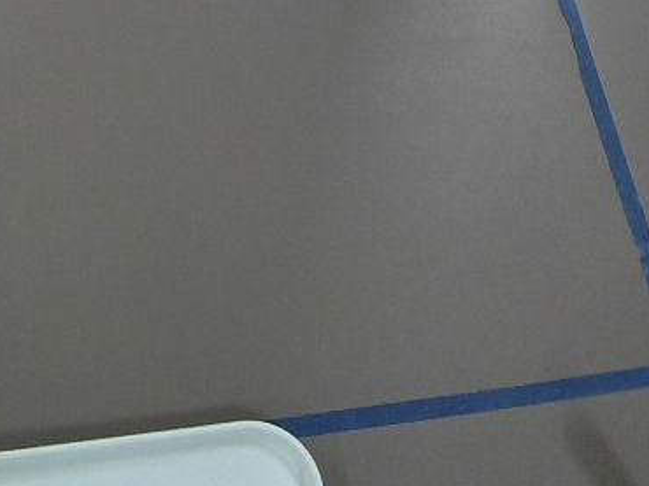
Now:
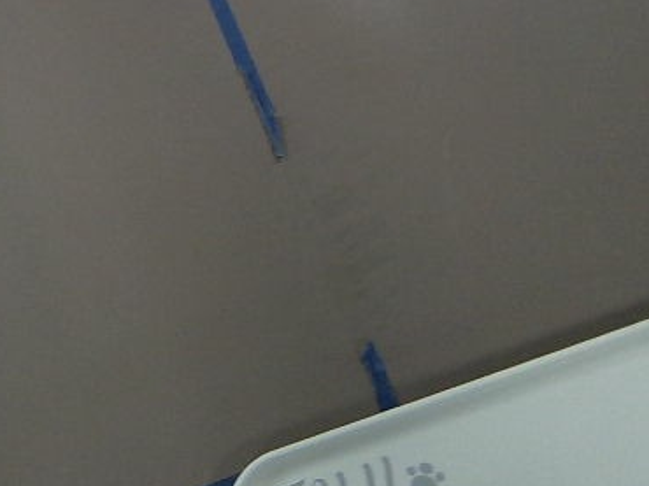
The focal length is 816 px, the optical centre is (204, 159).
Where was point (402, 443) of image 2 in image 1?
out of view
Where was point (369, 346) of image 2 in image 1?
out of view
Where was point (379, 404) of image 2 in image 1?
out of view
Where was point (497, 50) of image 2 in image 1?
[91, 145]
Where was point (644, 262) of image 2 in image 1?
[144, 382]
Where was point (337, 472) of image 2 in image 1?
out of view
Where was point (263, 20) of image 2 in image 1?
out of view
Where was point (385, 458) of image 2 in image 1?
out of view
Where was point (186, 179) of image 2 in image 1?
out of view
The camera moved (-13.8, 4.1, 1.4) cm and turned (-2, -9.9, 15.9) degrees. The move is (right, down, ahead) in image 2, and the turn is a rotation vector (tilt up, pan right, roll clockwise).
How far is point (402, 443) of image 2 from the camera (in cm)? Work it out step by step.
Match in image 1: out of view, so can't triangulate
Depth ≈ 38.6 cm
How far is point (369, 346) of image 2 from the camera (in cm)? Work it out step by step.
Match in image 1: out of view, so can't triangulate
Depth ≈ 40.2 cm
